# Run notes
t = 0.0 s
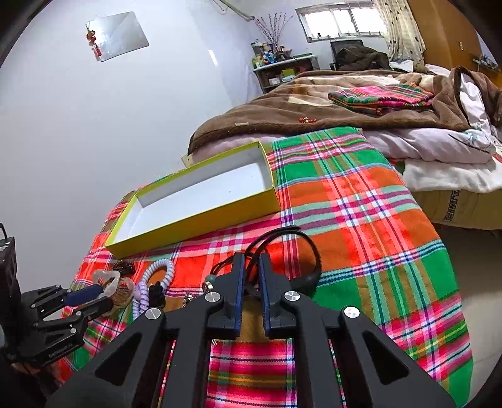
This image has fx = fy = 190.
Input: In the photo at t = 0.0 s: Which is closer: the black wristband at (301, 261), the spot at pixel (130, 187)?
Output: black wristband at (301, 261)
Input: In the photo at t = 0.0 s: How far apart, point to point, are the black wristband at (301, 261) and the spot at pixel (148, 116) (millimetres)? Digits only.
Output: 1242
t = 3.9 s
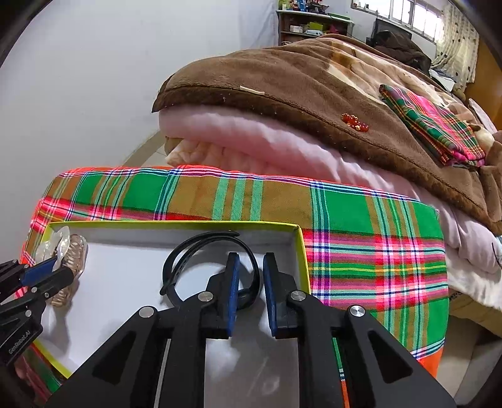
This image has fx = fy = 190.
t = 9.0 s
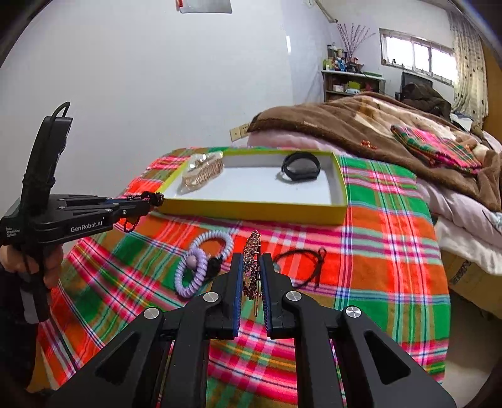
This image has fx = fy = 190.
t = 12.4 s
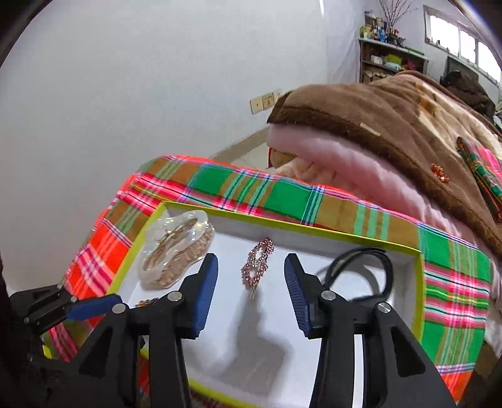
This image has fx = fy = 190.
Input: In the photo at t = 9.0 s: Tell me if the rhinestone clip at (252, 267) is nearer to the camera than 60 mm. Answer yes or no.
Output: no
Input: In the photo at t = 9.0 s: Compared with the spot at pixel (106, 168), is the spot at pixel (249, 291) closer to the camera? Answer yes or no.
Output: yes
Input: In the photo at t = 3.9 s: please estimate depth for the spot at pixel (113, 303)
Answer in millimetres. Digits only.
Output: 122
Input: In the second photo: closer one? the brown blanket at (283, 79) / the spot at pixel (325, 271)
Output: spot at pixel (325, 271)
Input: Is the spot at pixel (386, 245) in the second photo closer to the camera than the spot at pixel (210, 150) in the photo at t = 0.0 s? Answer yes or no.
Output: yes
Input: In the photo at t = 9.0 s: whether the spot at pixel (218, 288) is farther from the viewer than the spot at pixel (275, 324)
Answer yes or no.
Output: yes
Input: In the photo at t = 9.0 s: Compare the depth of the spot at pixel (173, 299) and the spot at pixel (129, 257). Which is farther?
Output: spot at pixel (129, 257)
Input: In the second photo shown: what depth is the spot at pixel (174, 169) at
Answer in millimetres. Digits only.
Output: 191
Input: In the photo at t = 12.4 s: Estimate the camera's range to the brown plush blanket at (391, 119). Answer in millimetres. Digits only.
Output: 279
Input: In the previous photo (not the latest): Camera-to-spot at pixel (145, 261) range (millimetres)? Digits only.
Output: 222
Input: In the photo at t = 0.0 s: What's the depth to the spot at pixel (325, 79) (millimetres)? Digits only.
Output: 821
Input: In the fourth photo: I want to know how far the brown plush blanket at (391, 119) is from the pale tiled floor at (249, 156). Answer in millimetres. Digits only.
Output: 914
